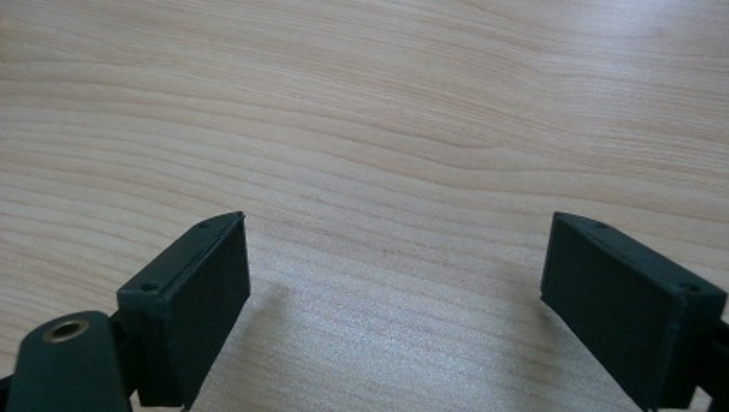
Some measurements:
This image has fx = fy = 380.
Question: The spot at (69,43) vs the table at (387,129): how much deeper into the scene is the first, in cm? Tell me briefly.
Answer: About 3.4 cm further away.

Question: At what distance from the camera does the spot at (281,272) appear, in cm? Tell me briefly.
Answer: Somewhere near 11.6 cm.

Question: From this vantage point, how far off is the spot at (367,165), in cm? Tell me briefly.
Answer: Looks like 13.6 cm.

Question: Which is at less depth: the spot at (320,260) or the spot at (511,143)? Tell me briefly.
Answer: The spot at (320,260), I think.

